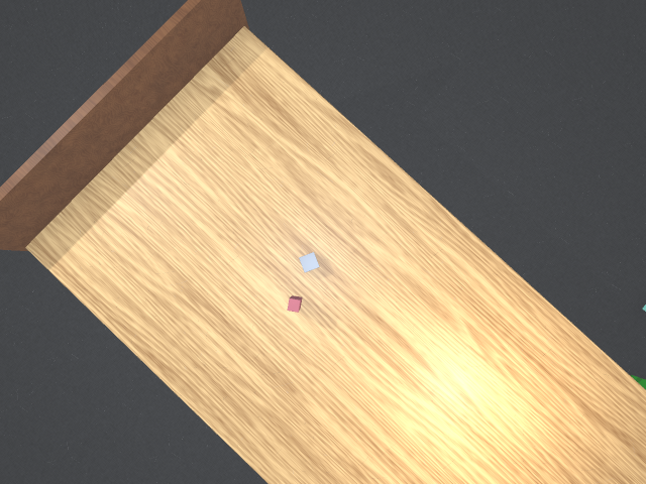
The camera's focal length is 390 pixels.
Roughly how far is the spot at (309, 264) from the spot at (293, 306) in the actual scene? about 10.9 centimetres
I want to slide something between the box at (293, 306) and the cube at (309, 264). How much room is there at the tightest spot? about 5.9 centimetres
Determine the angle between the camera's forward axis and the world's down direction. about 4 degrees
